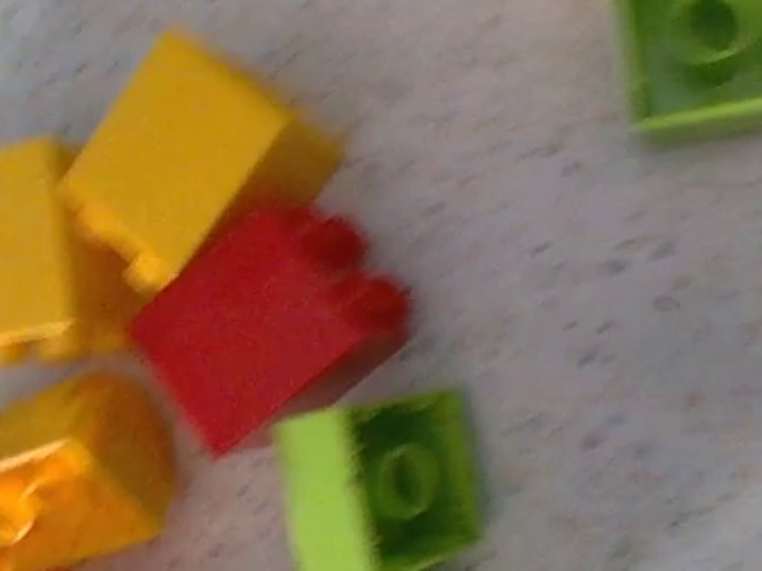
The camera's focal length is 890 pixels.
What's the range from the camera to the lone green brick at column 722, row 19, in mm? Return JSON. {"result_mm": 149}
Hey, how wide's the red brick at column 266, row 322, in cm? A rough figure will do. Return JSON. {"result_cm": 3}
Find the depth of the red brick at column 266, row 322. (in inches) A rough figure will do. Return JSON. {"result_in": 6}
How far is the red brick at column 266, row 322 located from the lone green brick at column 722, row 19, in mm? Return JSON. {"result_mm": 95}
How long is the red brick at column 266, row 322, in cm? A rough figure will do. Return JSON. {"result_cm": 5}
